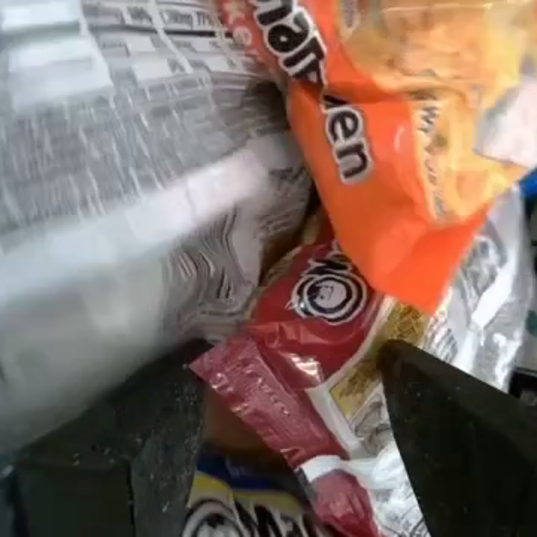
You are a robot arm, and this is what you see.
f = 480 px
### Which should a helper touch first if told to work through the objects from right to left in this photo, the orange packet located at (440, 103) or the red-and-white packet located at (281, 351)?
the orange packet

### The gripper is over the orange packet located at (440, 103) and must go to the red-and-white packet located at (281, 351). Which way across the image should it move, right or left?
left

